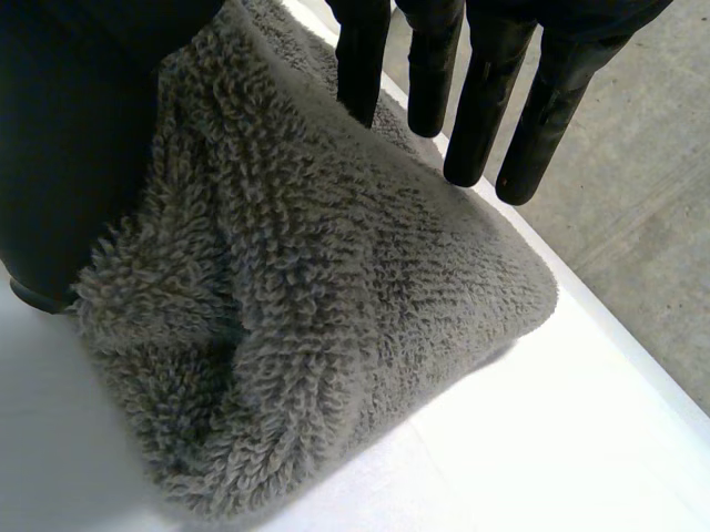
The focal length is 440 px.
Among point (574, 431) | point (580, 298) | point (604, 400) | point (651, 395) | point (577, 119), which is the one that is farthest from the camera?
point (577, 119)

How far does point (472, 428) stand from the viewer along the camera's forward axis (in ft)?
0.555

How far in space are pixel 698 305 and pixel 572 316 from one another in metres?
0.255

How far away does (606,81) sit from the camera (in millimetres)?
598

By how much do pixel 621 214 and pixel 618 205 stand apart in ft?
0.042

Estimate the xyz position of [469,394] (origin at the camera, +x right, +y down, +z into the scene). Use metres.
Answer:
(0.050, 0.056, 0.184)

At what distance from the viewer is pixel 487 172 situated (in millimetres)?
699

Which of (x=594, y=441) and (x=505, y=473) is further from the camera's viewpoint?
(x=594, y=441)

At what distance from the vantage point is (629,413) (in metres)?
0.303

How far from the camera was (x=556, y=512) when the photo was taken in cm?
16.5

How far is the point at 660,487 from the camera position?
245mm

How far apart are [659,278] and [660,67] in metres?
0.274

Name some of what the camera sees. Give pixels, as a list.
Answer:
- towel (321, 298)

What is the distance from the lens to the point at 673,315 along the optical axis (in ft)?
1.772

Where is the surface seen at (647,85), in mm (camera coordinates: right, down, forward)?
(389, -232, 568)

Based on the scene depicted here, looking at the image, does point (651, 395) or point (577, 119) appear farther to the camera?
point (577, 119)

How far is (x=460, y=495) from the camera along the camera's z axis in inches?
5.46

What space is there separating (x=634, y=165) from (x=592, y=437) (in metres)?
0.475
